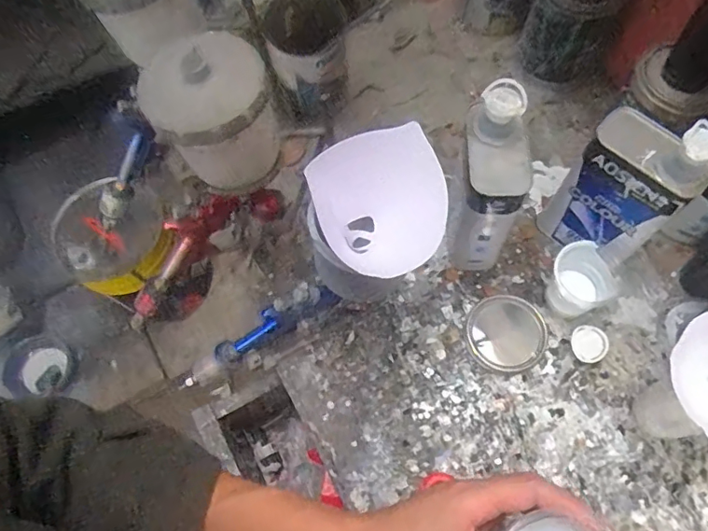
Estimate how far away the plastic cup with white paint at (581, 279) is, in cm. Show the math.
Edge pixels: (545, 297), (607, 262)
Physical size ≈ 8.4 cm
Apparent size = √((607 - 545)² + (297 - 262)²) = 71 px
Focal length ≈ 530 px
Depth = focal length · physical size / apparent size = 530 · 8.4 / 71 = 62.7 cm
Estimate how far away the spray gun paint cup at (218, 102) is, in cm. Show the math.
Edge pixels: (217, 30), (218, 191)
Physical size ≈ 14.2 cm
Apparent size = √((218 - 217)² + (191 - 30)²) = 161 px
Depth = focal length · physical size / apparent size = 530 · 14.2 / 161 = 46.7 cm
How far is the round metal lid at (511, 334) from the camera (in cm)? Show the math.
Edge pixels: (465, 334), (548, 334)
Physical size ≈ 10.0 cm
Apparent size = 548 - 465 = 83 px
Depth = focal length · physical size / apparent size = 530 · 10.0 / 83 = 63.9 cm
